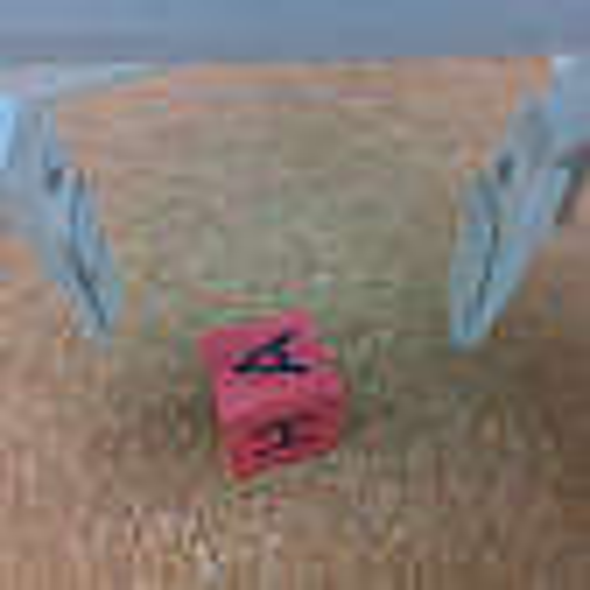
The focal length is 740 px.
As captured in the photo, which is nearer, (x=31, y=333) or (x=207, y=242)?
(x=31, y=333)

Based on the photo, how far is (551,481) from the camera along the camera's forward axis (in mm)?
235

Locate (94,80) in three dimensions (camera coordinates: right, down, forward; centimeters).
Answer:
(-10.7, -11.2, 38.5)

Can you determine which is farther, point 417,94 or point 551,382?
point 417,94

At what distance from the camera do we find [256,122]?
36.2 cm

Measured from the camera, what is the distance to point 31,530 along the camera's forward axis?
222mm

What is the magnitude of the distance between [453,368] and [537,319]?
4.2 cm

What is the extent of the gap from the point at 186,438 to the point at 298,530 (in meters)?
0.05

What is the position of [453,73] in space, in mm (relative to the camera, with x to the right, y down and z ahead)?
(80, -119, 395)

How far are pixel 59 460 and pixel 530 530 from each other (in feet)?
0.48

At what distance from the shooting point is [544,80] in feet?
1.29

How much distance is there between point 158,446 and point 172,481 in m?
0.01

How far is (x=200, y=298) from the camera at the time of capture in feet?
0.94

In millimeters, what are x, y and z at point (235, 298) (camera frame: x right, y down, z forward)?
(-26, 1, 285)

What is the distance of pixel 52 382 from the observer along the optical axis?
0.846ft

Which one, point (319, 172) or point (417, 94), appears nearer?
point (319, 172)

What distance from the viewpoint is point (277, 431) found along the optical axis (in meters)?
0.22

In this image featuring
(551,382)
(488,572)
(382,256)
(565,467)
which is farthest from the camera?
(382,256)

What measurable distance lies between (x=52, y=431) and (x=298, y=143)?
17.8cm

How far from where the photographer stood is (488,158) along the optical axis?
0.35 m

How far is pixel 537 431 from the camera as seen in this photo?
0.812 feet

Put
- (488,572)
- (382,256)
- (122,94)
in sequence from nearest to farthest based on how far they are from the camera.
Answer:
(488,572), (382,256), (122,94)

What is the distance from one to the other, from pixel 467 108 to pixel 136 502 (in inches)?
9.95
